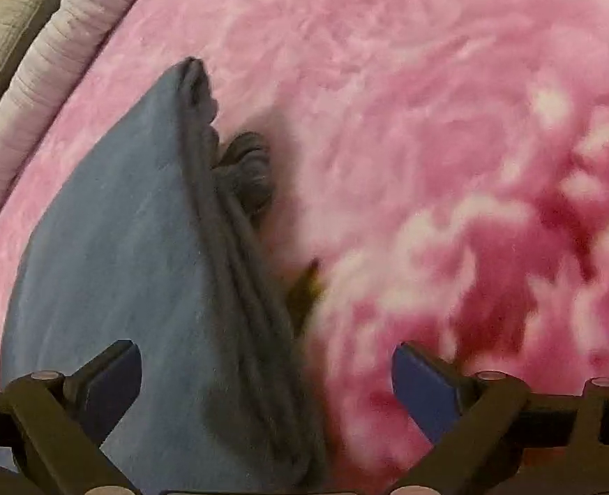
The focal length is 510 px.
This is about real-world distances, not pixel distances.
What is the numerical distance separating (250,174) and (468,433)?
19.1 centimetres

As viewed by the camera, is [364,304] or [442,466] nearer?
[442,466]

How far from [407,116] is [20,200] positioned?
0.703 m

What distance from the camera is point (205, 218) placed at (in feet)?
0.640

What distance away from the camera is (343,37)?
272mm

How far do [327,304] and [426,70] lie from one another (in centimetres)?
10.7

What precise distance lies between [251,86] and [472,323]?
0.243 m

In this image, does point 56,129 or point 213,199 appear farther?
point 56,129

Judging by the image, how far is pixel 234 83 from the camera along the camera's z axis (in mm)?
358

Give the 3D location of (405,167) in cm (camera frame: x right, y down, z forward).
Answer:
(3.9, -3.0, 19.5)

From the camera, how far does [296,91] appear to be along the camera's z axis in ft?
0.942

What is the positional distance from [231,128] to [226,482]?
0.245 meters

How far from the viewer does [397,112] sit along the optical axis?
0.212m

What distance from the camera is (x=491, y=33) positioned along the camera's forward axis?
7.41 inches

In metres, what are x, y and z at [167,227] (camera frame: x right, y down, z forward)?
(-0.053, -0.008, 0.198)

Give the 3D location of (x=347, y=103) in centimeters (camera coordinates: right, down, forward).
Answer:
(2.1, -6.9, 24.2)

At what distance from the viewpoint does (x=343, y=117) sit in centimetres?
23.9

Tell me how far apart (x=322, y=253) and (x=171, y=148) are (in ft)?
0.246

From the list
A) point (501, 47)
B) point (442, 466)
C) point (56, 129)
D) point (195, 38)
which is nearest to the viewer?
point (442, 466)

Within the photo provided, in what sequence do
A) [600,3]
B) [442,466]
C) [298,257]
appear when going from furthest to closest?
1. [298,257]
2. [600,3]
3. [442,466]

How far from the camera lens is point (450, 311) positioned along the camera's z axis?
0.158 m

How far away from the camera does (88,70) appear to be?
2.344ft

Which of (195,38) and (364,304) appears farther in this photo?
(195,38)
